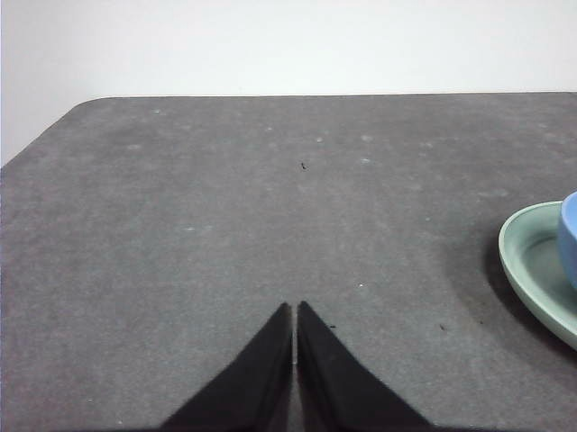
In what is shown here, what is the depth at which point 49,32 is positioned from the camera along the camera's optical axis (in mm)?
622

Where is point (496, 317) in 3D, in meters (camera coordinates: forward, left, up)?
(0.281, -0.137, -0.069)

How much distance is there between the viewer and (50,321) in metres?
0.272

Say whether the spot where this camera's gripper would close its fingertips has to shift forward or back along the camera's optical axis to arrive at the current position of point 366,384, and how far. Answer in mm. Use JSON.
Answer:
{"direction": "back", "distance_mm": 46}

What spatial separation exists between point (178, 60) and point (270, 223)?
16.45 inches

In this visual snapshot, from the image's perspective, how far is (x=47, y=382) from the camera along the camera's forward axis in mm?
234

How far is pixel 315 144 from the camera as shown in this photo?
53.2 centimetres

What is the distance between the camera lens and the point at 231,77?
0.680 m

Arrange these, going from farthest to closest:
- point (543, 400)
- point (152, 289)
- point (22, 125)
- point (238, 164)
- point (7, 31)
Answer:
point (22, 125)
point (7, 31)
point (238, 164)
point (152, 289)
point (543, 400)

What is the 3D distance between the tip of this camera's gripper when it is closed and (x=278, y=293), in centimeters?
17.7

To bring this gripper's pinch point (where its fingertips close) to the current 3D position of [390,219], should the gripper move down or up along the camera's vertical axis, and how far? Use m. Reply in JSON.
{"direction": "up", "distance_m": 0.027}

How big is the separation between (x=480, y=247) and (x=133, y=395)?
0.283 m

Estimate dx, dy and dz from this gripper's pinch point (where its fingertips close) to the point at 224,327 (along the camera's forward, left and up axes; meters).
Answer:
(0.148, 0.048, -0.044)

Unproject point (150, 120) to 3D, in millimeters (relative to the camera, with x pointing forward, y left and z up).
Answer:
(597, 211, 140)

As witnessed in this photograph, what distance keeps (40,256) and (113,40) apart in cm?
44.1

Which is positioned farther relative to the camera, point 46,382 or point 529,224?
point 529,224

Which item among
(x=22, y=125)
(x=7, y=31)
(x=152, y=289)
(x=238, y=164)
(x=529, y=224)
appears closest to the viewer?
(x=152, y=289)

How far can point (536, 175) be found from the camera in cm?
46.1

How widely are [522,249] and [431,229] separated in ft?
0.241

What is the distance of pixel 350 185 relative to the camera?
438 millimetres

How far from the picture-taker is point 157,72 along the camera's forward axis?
0.667m

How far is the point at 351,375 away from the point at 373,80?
0.688 m

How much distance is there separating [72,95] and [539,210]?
0.687 metres

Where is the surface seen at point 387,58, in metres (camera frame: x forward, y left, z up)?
(0.685, -0.153, 0.265)

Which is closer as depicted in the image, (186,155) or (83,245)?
(83,245)

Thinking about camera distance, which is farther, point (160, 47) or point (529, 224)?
point (160, 47)

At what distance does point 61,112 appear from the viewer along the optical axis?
2.254 ft
